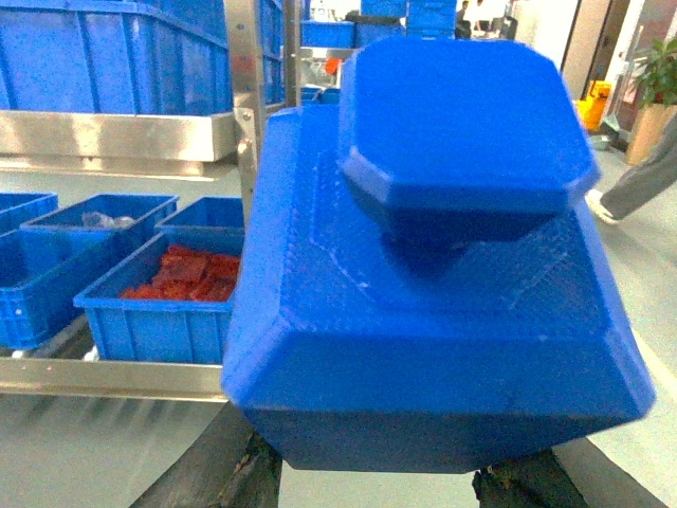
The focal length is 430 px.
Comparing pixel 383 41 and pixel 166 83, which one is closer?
pixel 383 41

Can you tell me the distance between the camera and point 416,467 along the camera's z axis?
0.08m

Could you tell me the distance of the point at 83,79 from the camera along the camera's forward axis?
2.188ft

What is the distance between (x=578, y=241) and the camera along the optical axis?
0.208ft

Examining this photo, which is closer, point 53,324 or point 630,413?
point 630,413

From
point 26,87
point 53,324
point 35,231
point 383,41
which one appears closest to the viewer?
point 383,41

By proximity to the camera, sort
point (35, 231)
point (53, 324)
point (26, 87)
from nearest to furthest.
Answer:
point (26, 87) → point (53, 324) → point (35, 231)

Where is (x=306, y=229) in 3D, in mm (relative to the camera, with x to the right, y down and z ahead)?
(-6, -5, 61)

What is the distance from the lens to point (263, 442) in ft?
0.23

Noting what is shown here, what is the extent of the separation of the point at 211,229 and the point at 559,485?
53.83 inches

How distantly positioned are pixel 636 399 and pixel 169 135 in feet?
2.45

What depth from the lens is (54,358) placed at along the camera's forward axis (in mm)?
999

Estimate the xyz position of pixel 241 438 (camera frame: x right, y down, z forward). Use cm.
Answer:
(-1.7, 2.9, 6.9)

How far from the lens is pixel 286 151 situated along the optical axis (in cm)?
6.8

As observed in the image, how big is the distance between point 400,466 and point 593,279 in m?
0.05

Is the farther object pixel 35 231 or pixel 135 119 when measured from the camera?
pixel 35 231

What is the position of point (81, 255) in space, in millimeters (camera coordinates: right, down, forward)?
(-728, -22, 1168)

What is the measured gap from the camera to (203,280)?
3.995 ft

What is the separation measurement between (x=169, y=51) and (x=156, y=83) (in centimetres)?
7.6

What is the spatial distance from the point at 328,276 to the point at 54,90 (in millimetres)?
818

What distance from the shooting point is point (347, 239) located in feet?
0.20

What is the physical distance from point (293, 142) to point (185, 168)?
0.72 m

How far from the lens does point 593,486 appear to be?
6.3cm
